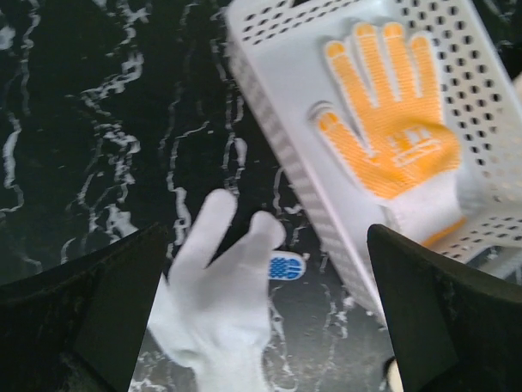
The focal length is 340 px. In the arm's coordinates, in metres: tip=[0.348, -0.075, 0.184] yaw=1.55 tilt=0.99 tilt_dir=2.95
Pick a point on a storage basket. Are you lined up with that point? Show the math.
Storage basket: pixel (277, 33)
Going straight down, the gripper lands at: (223, 226)
Offset right in the image: about 0.046 m
Offset up in the image: about 0.182 m
Image right, in the arm's axes = (cos(yaw), sin(yaw)) = (cos(1.55), sin(1.55)) = (0.021, 1.000)
Image up, in the arm's axes = (-sin(yaw), cos(yaw)) = (-1.000, 0.021)
Move = offset right * image right + offset up * image up = 0.046 * (0.021, 1.000) + 0.182 * (-1.000, 0.021) = (-0.181, 0.050) m
Target = tip + move = (0.348, -0.075) + (-0.181, 0.050) = (0.167, -0.025) m
Length of the move = sqrt((-0.181)^2 + 0.050^2) = 0.188 m
Lined up (within 0.02 m)? 0.188 >= 0.02, so no
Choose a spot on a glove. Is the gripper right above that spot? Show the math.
Glove: pixel (401, 153)
Going straight down, the gripper lands at: (223, 226)
Offset right in the image: about 0.172 m
Offset up in the image: about 0.071 m
Image right, in the arm's axes = (cos(yaw), sin(yaw)) = (cos(1.55), sin(1.55)) = (0.021, 1.000)
Image up, in the arm's axes = (-sin(yaw), cos(yaw)) = (-1.000, 0.021)
Move = offset right * image right + offset up * image up = 0.172 * (0.021, 1.000) + 0.071 * (-1.000, 0.021) = (-0.067, 0.173) m
Target = tip + move = (0.348, -0.075) + (-0.067, 0.173) = (0.281, 0.098) m
Length of the move = sqrt((-0.067)^2 + 0.173^2) = 0.186 m
Lined up (within 0.02 m)? 0.186 >= 0.02, so no
